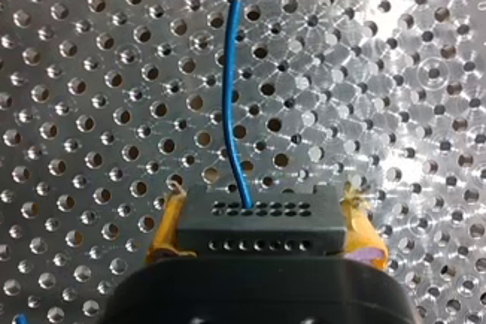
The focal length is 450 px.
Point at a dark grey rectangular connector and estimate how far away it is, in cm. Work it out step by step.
Location: (292, 224)
Edge pixels: (179, 220), (343, 220)
Apparent size = 343 - 179 = 164 px
Physical size ~ 4.2 cm
Distance = focal length * physical size / apparent size = 450 * 4.2 / 164 = 11.5 cm
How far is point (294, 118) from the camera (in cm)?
24.8
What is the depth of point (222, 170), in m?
0.249
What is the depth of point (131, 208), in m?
0.249
